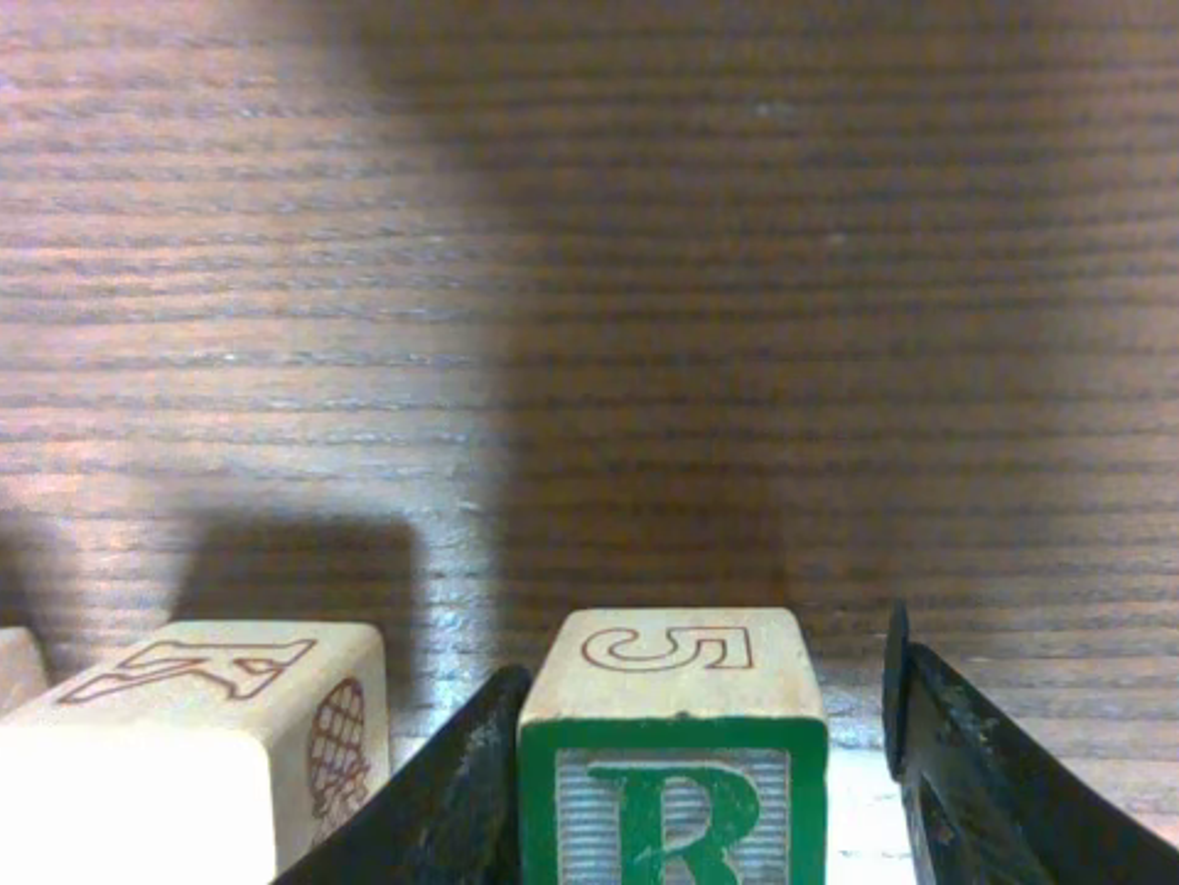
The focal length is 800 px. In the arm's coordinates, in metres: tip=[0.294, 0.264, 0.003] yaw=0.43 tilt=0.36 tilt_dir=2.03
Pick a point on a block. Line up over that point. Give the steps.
Block: pixel (674, 736)
Going straight down, the gripper lands at: (695, 731)
Gap right in the picture ≈ -0.002 m
Gap up in the picture ≈ 0.008 m
Picture right, in the arm's axes = (cos(yaw), sin(yaw)) = (cos(0.43), sin(0.43)) = (0.909, 0.417)
Picture up, in the arm's axes = (-sin(yaw), cos(yaw)) = (-0.417, 0.909)
Move = gap right × picture right + gap up × picture up = -0.002 × (0.909, 0.417) + 0.008 × (-0.417, 0.909) = (-0.005, 0.006) m
Goal = tip + move = (0.294, 0.264) + (-0.005, 0.006) = (0.289, 0.270) m
Distance to move = √((-0.005)² + 0.006²) = 0.008 m
Lined up before the move (within 0.02 m)? 0.008 < 0.02, so yes
